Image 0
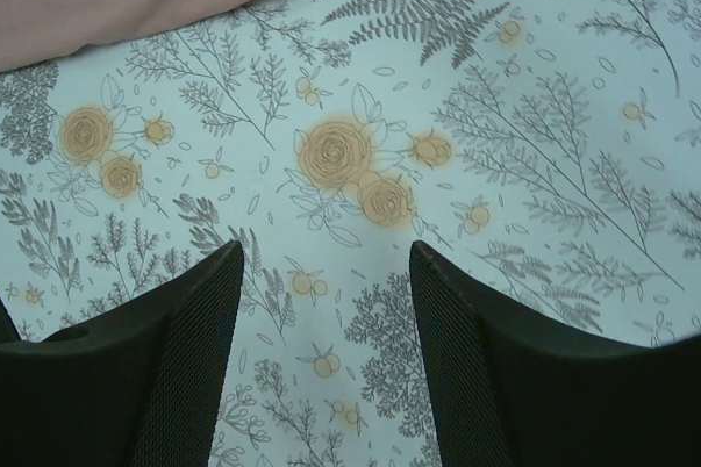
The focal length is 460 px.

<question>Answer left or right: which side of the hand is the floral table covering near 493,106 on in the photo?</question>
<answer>right</answer>
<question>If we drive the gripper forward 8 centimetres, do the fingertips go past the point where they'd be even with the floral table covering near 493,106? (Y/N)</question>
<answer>N</answer>
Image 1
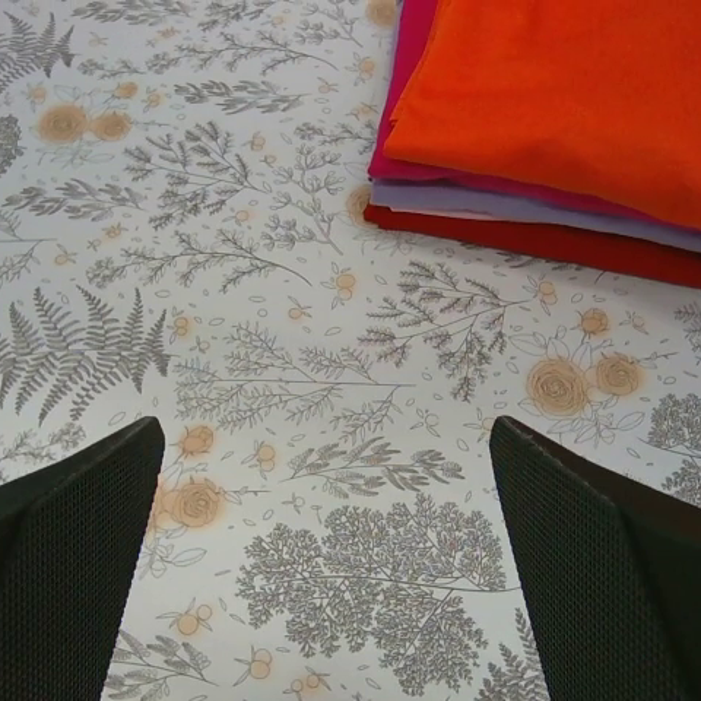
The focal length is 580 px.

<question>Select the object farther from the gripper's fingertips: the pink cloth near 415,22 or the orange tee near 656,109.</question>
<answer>the pink cloth</answer>
